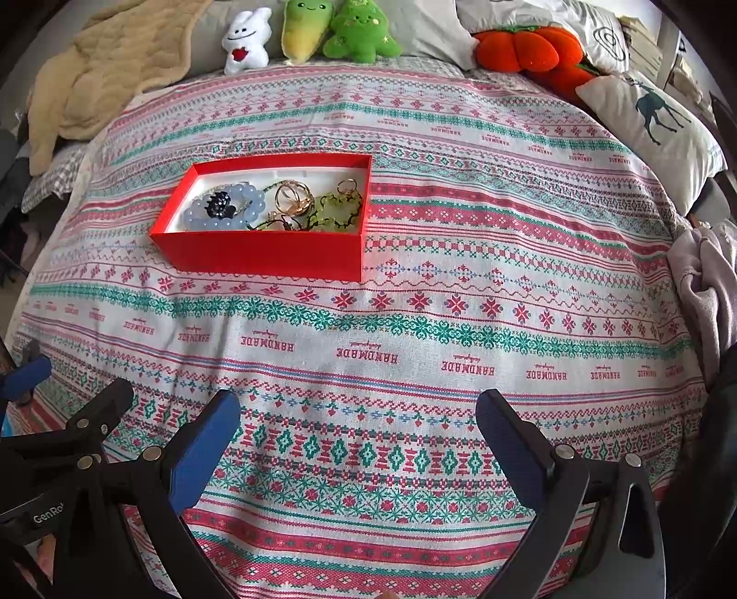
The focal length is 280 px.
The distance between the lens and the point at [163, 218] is twenty centimetres.
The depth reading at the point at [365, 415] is eighteen centimetres.
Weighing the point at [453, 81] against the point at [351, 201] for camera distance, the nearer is the point at [351, 201].
